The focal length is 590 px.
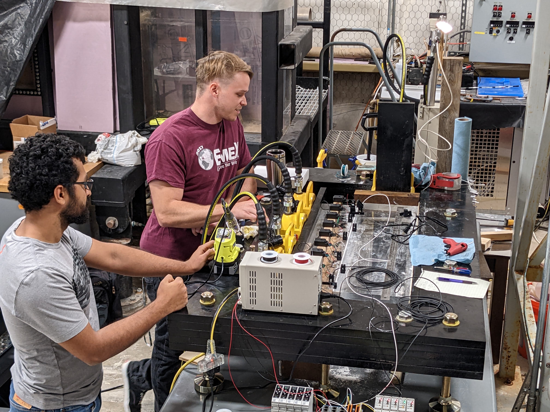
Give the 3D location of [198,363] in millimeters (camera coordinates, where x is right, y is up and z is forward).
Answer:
(-228, -469, 1771)

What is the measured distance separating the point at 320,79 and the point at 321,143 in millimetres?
560

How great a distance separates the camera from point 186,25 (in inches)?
164

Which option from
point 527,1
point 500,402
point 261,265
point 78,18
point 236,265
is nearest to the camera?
point 261,265

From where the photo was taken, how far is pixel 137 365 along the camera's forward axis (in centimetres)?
245

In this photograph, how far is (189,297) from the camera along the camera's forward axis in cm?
193

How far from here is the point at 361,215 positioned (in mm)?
2654

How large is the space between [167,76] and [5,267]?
286 centimetres

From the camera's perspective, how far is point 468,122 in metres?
3.04

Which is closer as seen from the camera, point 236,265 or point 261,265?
point 261,265

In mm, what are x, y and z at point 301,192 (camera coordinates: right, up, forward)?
(113, 55, 2496)

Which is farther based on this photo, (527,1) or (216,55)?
(527,1)

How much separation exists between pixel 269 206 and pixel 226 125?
44 centimetres

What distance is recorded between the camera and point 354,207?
2680mm

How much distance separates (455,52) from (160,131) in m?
3.94

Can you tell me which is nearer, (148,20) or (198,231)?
(198,231)

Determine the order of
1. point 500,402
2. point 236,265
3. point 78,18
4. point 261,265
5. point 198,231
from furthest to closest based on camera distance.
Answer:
1. point 78,18
2. point 500,402
3. point 198,231
4. point 236,265
5. point 261,265

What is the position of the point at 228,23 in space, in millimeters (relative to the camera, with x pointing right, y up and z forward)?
(-317, 1259, 4098)

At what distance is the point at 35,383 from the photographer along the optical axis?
1829 mm

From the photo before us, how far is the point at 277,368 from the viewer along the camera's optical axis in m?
2.08

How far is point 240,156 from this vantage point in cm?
280

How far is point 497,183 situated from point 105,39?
333 centimetres

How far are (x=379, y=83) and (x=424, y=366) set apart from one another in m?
4.29
